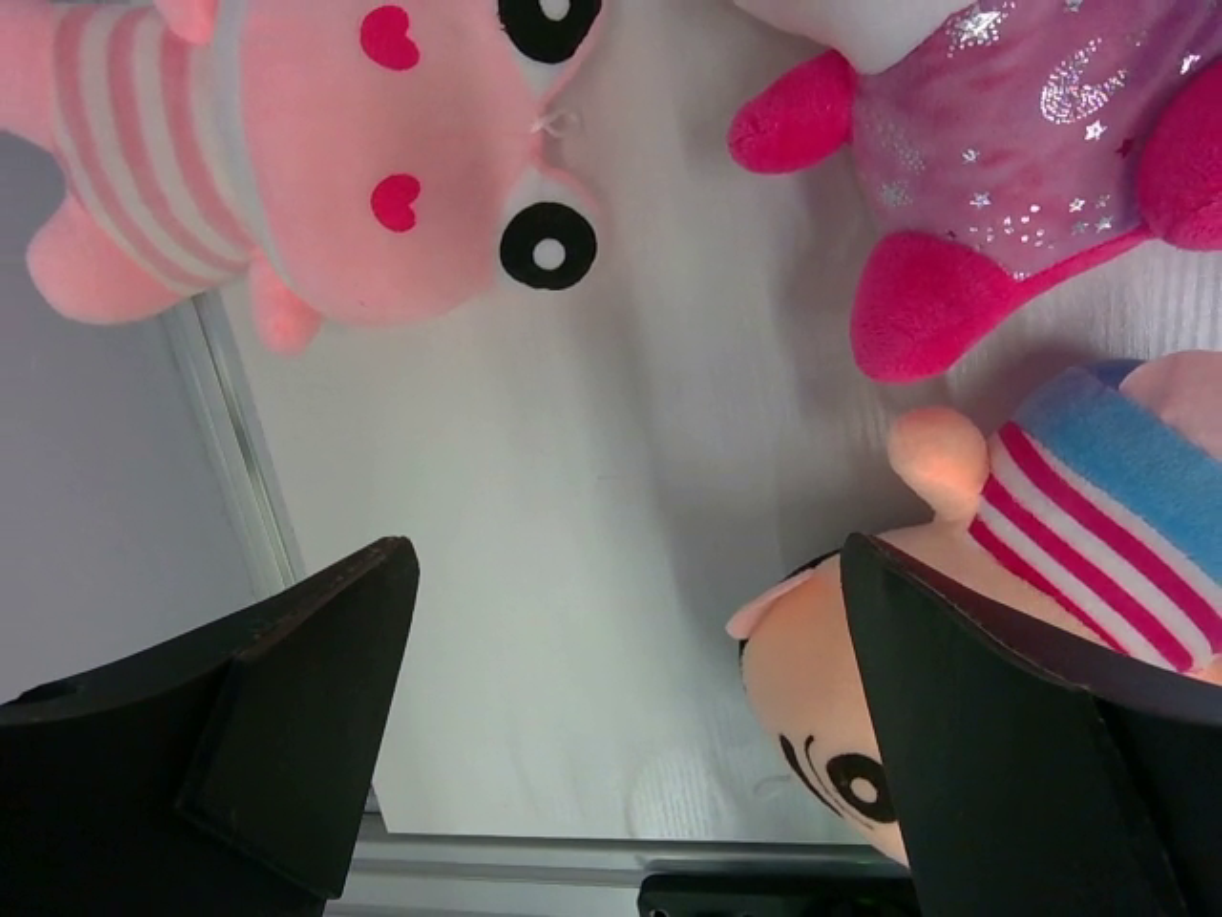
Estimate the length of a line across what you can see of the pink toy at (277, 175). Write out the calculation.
True size ≈ 15.1 cm
Endpoints: (67, 175), (566, 175)
Apparent size = 566 − 67 = 499 px
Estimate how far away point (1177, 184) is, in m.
0.16
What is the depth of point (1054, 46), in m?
0.16
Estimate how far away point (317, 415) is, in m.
0.31
